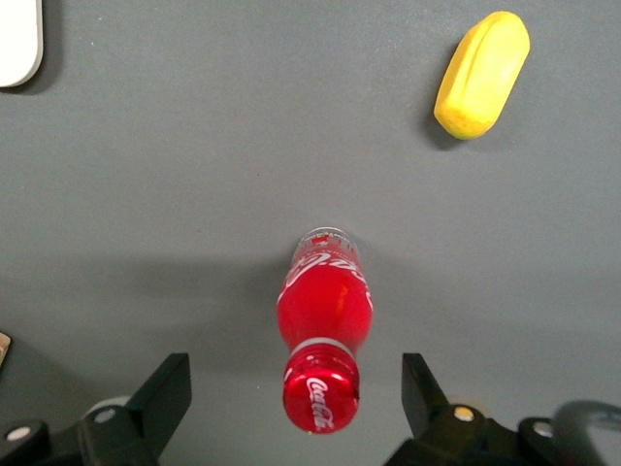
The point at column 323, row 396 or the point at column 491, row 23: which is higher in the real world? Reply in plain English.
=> It's the point at column 323, row 396.
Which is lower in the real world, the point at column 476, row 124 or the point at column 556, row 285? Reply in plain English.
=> The point at column 556, row 285 is lower.
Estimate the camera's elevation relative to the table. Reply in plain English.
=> It's 29.7 centimeters up.
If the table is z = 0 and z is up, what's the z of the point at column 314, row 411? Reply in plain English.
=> It's 18.8 centimeters up.
